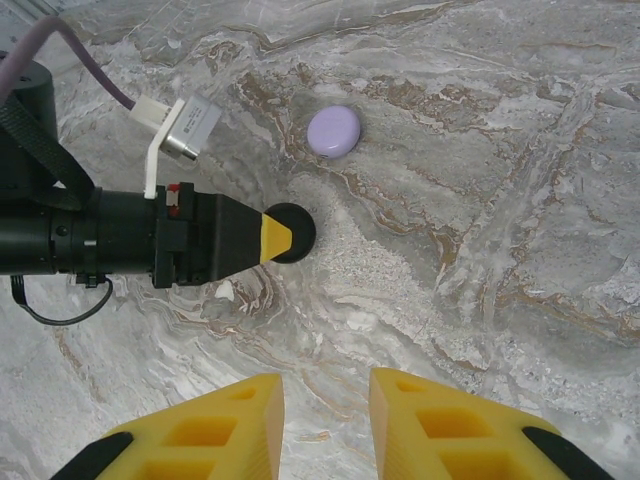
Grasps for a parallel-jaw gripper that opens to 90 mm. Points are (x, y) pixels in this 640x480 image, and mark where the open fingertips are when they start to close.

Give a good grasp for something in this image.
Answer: [[305, 157], [369, 113]]

